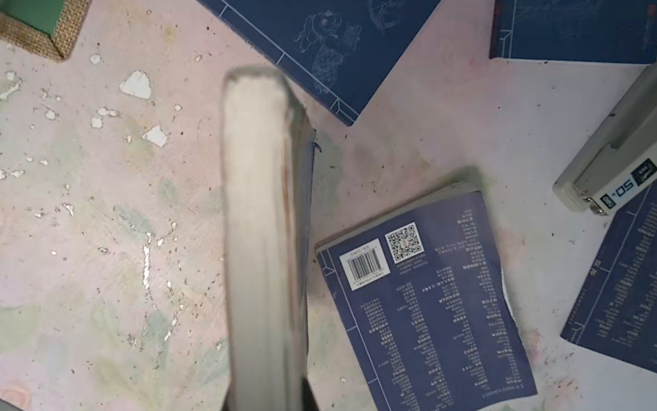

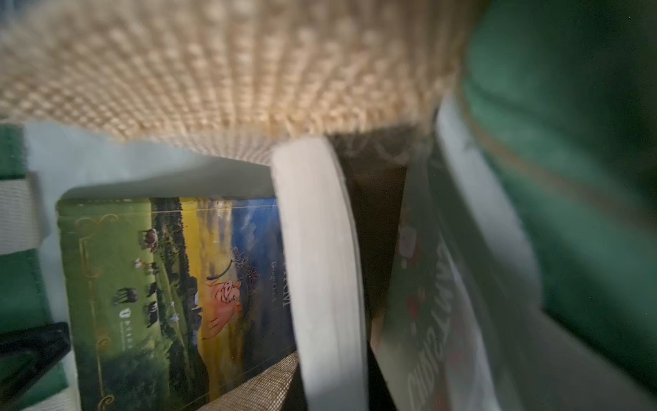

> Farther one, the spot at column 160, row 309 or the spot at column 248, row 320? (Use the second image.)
the spot at column 248, row 320
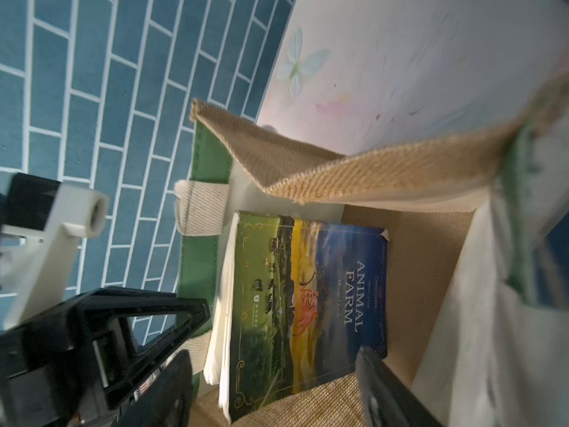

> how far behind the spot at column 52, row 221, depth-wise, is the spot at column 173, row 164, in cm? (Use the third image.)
about 30.4 centimeters
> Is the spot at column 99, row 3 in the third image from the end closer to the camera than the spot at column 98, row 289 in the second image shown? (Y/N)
N
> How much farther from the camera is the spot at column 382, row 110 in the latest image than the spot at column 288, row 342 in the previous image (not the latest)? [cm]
11.9 centimeters
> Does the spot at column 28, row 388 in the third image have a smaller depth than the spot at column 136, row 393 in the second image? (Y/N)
Y
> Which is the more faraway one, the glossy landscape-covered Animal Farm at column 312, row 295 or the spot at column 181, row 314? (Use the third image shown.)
the glossy landscape-covered Animal Farm at column 312, row 295
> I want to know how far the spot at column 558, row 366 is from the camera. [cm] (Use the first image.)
about 40.5 centimeters
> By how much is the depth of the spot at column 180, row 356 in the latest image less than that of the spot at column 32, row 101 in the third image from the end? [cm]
14.5 centimeters
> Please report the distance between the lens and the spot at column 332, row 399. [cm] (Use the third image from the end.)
about 34.9 centimeters
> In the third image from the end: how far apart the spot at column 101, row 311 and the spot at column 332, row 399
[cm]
about 20.4 centimeters
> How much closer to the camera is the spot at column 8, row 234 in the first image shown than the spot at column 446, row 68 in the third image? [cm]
4.2 centimeters
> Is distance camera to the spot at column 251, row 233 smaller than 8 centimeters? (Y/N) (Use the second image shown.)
N
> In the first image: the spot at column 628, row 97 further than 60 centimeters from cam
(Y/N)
N
